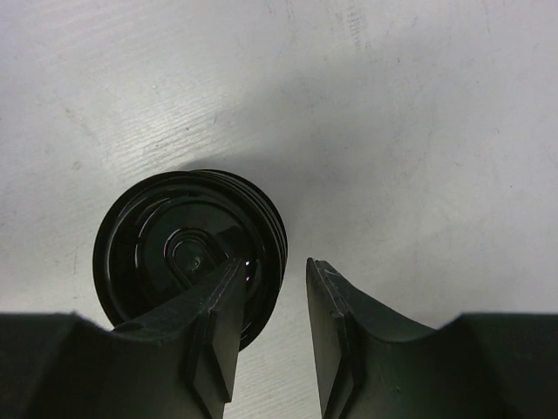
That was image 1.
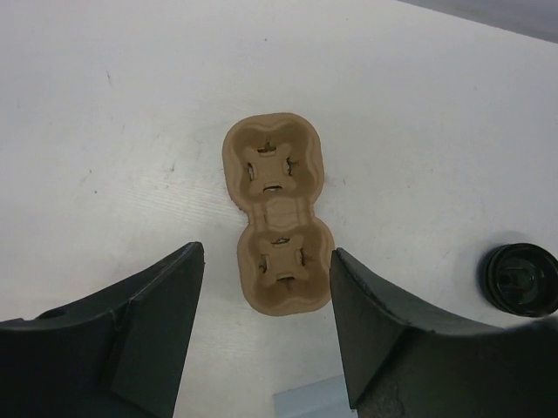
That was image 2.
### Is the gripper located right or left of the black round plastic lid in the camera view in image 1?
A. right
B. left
A

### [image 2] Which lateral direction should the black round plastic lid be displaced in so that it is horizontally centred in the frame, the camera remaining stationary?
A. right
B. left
B

